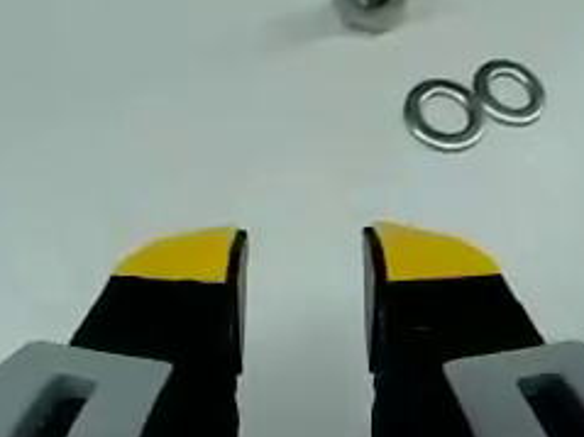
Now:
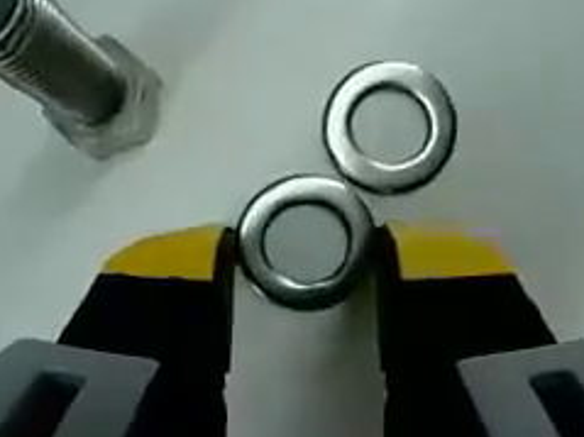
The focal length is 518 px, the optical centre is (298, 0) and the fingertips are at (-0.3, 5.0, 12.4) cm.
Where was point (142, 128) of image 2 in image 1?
[383, 26]
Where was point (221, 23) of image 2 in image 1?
[443, 12]
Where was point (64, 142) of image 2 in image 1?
[335, 7]
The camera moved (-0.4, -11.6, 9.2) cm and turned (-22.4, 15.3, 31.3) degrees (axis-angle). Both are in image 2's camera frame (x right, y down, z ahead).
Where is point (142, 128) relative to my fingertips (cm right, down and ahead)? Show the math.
In image 1: (383, 26)
Lens distortion: small
With the camera's turn undone = (383, 26) rotated by (22.4, -15.3, -31.3) degrees = (194, -187)
Parallax in y = -187 - 128 = -315 px
Pixels from centre = -187 - 0 = -187 px
Depth = (focal length * move down - pixels from centre * move ahead) / parallax = (518 * (-11.6) - (-187) * 9.2) / (-315) = (-6008.8 - (-1720.4)) / (-315) = -4288.4 / (-315) = 13.6 cm
Right of the camera ≈ -4.3 cm
Down from the camera ≈ 3.5 cm
From the fingertips = (right, down, depth) - fingertips = (-4.3, 3.5, 13.6) - (-0.3, 5.0, 12.4) = (-4.0, -1.5, 1.2) cm
Is that point where the fingertips would close? maybe
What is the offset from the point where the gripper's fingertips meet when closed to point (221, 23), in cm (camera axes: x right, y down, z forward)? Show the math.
In image 1: (443, 12)
Lens distortion: small
With the camera's turn undone = (443, 12) rotated by (22.4, -15.3, -31.3) degrees = (240, -233)
Parallax in y = -233 - 23 = -256 px
Pixels from centre = -233 - 0 = -233 px
Depth = (focal length * move down - pixels from centre * move ahead) / parallax = (518 * (-11.6) - (-233) * 9.2) / (-256) = (-6008.8 - (-2143.6)) / (-256) = -3865.2 / (-256) = 15.1 cm
Right of the camera = (x - centre x) * depth / focal length = (221 - 298) * 15.1 / 518 = -2.2 cm
Down from the camera = (y - centre y) * depth / focal length = (23 - 0) * 15.1 / 518 = 0.7 cm
From the fingertips = (right, down, depth) - fingertips = (-2.2, 0.7, 15.1) - (-0.3, 5.0, 12.4) = (-1.9, -4.3, 2.7) cm
Is that point where the fingertips would close? no
